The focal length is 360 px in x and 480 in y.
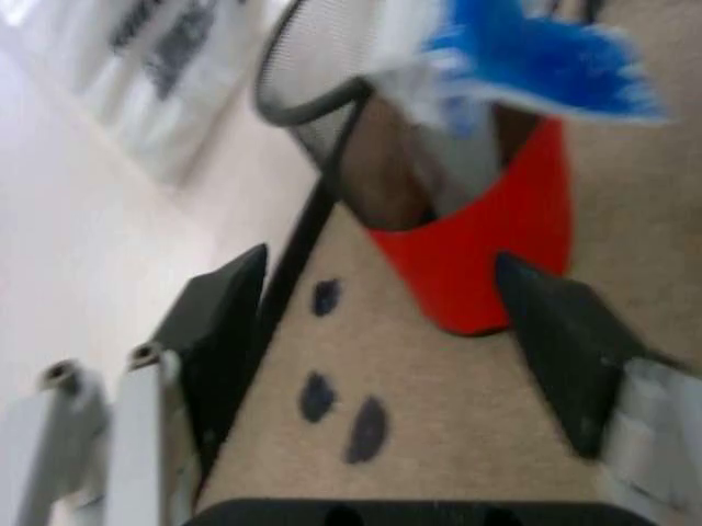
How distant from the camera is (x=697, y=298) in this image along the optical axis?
0.283 m

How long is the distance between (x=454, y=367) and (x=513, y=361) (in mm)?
58

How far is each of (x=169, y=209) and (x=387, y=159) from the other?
12.82 inches

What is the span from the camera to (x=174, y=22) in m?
0.422

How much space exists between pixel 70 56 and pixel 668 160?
59.5 cm

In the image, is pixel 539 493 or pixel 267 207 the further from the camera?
pixel 267 207

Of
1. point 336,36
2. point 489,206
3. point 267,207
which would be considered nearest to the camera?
point 489,206

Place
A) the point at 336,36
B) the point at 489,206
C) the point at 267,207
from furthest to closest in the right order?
the point at 267,207 > the point at 336,36 > the point at 489,206

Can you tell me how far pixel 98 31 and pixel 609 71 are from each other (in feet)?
1.469

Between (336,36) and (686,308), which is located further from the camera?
(336,36)

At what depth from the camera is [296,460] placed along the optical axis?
437 millimetres

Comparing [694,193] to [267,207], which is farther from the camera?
[267,207]

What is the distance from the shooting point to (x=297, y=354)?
20.35 inches

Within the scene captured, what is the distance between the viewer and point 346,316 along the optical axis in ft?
1.624

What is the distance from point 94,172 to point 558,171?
1.533ft

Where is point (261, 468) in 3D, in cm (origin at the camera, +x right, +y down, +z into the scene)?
(-11.3, 20.0, 46.4)

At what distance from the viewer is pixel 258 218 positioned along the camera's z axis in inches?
21.08

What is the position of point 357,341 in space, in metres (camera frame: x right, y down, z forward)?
(0.012, 0.074, 0.464)

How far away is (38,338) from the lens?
36.8 centimetres

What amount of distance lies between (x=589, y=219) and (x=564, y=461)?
0.187 m

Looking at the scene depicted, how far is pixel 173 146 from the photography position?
43.2 centimetres

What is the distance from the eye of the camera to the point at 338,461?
0.402 metres

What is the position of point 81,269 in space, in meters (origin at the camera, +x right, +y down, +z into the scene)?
(-0.294, 0.003, 0.389)
